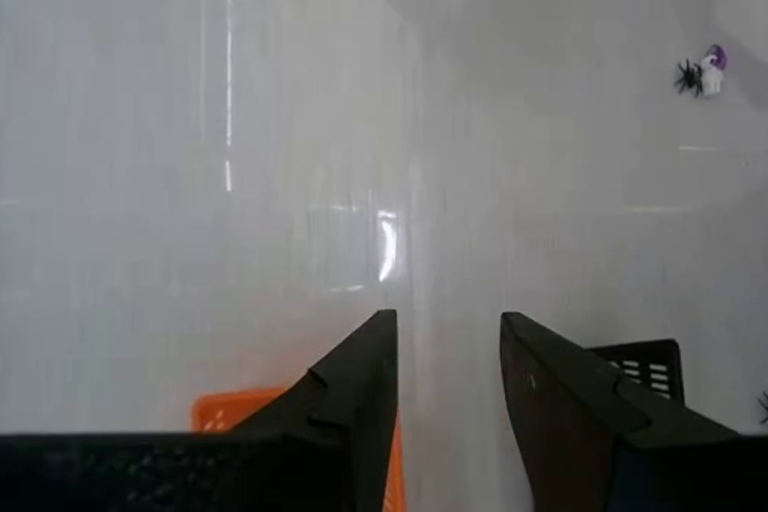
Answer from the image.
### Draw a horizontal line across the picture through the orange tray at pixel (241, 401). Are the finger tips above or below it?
above

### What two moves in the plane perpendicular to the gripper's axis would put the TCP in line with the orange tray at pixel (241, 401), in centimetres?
10.2 centimetres left; 11.5 centimetres down

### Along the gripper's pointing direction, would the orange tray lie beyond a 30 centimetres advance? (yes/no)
no

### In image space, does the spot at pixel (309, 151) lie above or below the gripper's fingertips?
above

